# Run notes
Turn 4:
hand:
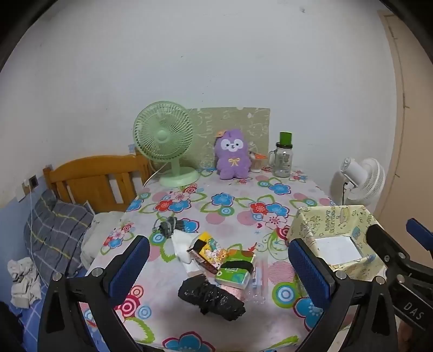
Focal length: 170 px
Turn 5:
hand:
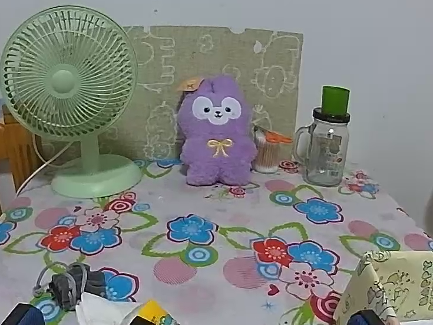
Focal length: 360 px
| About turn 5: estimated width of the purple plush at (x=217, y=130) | 133 mm |
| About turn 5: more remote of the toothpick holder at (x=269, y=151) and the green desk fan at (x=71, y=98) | the toothpick holder |
